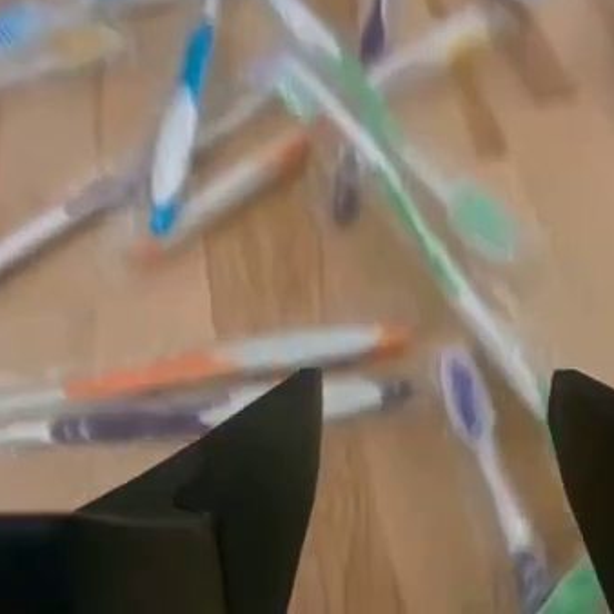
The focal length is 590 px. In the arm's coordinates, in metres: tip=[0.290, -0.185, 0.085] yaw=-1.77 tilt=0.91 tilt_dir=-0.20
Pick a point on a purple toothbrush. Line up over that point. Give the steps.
Purple toothbrush: pixel (484, 451)
Where the gripper would land: (427, 504)
Offset right in the picture ≈ 0.019 m
Offset up in the picture ≈ 0.016 m
Picture right, in the arm's axes = (cos(yaw), sin(yaw)) = (cos(-1.77), sin(-1.77)) = (-0.198, -0.980)
Picture up, in the arm's axes = (-sin(yaw), cos(yaw)) = (0.980, -0.198)
Move = offset right × picture right + offset up × picture up = 0.019 × (-0.198, -0.980) + 0.016 × (0.980, -0.198) = (0.012, -0.022) m
Target = tip + move = (0.290, -0.185) + (0.012, -0.022) = (0.302, -0.207) m
Length of the move = √(0.012² + (-0.022)²) = 0.025 m
Lined up to begin with (within 0.02 m)? 0.025 ≥ 0.02, so no
